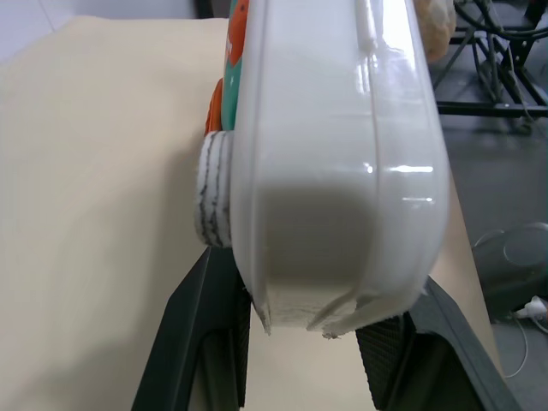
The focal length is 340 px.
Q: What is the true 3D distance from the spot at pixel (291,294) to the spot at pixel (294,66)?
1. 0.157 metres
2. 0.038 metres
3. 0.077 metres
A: 2. 0.038 metres
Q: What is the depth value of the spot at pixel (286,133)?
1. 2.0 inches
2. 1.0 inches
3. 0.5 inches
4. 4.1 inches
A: 1. 2.0 inches
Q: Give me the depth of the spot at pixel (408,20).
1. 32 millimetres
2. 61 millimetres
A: 2. 61 millimetres
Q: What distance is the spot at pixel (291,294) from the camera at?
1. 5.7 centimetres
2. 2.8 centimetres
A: 1. 5.7 centimetres
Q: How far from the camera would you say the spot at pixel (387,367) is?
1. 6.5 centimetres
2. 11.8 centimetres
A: 1. 6.5 centimetres
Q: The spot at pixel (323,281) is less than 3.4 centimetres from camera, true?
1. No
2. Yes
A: 1. No
